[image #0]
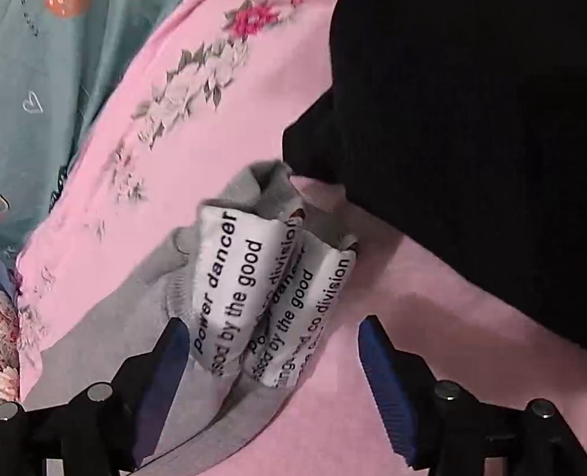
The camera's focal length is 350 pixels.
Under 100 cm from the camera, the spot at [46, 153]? Yes
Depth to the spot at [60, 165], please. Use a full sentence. The distance from the camera to the spot at [60, 165] comes out to 62.9 cm.
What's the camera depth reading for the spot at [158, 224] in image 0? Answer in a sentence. The distance from the camera to the spot at [158, 224] in image 0 comes out to 31.8 cm.
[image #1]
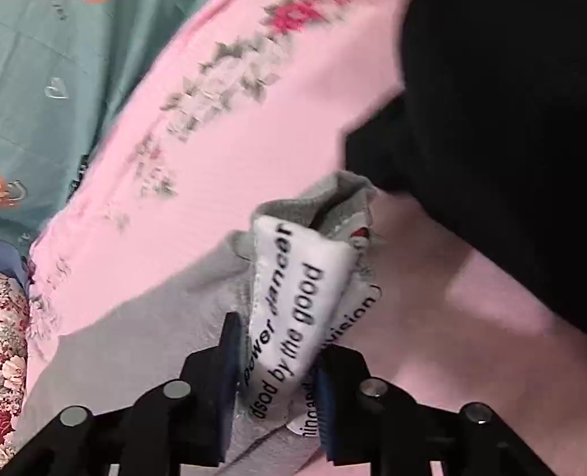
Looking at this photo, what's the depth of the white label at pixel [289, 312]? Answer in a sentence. The camera is separated from the white label at pixel [289, 312] by 8.7 cm.
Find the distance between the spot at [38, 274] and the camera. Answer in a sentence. The spot at [38, 274] lies at roughly 66.8 cm from the camera.
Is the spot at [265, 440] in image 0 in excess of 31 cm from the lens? No
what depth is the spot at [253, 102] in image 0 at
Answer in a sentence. From the lens, the spot at [253, 102] in image 0 is about 28.8 cm away.
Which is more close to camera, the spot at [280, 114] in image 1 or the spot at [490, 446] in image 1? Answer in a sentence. Of the spot at [280, 114] in image 1 and the spot at [490, 446] in image 1, the camera is closer to the spot at [490, 446] in image 1.
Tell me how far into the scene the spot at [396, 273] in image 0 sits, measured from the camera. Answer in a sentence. The picture puts the spot at [396, 273] in image 0 at a depth of 15.9 cm.
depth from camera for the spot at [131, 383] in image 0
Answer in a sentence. The range from the camera to the spot at [131, 383] in image 0 is 7.8 cm.
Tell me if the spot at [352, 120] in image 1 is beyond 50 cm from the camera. No
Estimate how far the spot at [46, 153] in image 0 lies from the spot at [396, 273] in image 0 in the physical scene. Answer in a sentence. The real-world distance between the spot at [396, 273] in image 0 and the spot at [46, 153] in image 0 is approximately 76.5 cm.
